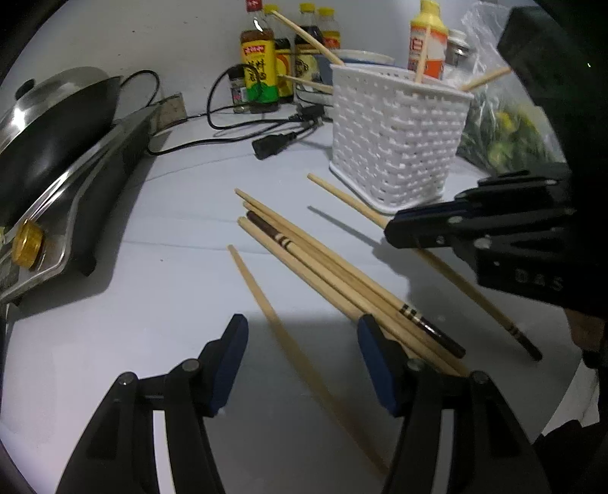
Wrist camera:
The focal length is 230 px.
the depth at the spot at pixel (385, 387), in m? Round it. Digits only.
0.07
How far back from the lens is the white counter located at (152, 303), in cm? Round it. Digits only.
15
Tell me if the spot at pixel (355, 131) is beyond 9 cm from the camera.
yes
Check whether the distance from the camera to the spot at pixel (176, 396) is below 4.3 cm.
no
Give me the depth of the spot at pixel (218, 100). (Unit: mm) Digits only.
428
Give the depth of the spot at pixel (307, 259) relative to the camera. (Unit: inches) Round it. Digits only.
6
